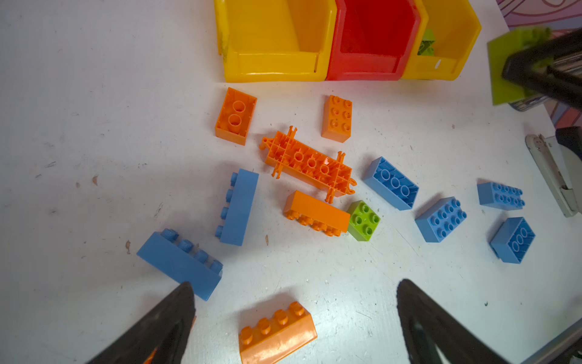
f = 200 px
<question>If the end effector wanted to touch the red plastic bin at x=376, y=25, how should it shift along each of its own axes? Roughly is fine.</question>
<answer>13 centimeters right, 14 centimeters up, 30 centimeters forward</answer>
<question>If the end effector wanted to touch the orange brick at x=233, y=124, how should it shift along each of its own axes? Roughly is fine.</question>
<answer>6 centimeters left, 4 centimeters up, 16 centimeters forward</answer>
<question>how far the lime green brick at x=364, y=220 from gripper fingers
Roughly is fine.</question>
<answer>16 centimeters</answer>
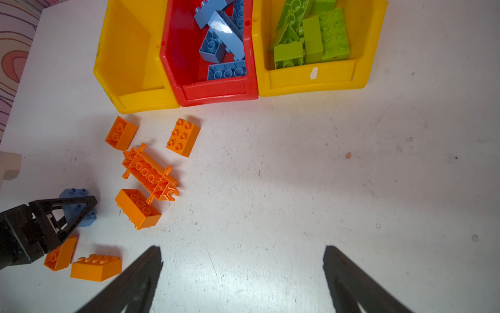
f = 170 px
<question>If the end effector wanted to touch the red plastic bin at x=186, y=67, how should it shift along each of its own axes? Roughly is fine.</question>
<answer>8 centimeters left, 8 centimeters up, 23 centimeters forward</answer>
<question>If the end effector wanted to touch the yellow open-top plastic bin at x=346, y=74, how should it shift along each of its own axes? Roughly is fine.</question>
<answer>12 centimeters right, 8 centimeters up, 15 centimeters forward</answer>
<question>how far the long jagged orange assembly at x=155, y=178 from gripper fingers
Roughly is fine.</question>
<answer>21 centimeters</answer>
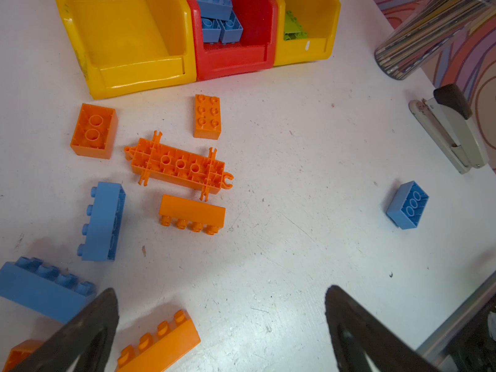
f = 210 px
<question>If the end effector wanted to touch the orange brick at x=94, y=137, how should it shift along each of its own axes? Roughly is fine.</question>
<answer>13 centimeters left, 3 centimeters up, 16 centimeters forward</answer>
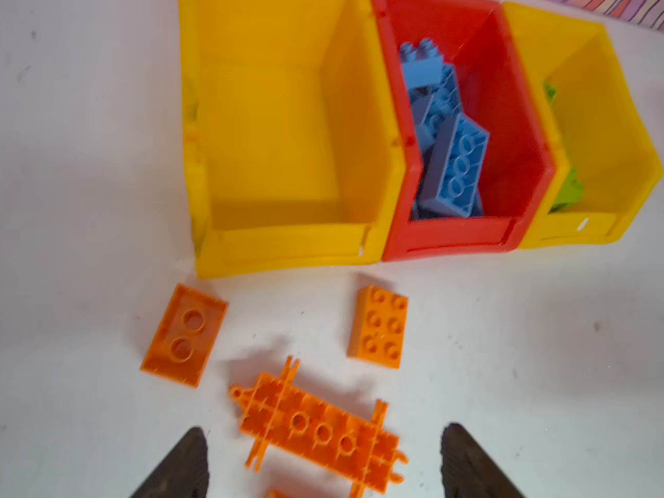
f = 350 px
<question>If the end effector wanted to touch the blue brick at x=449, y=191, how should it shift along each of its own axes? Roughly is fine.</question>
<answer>9 centimeters right, 1 centimeter up, 17 centimeters forward</answer>
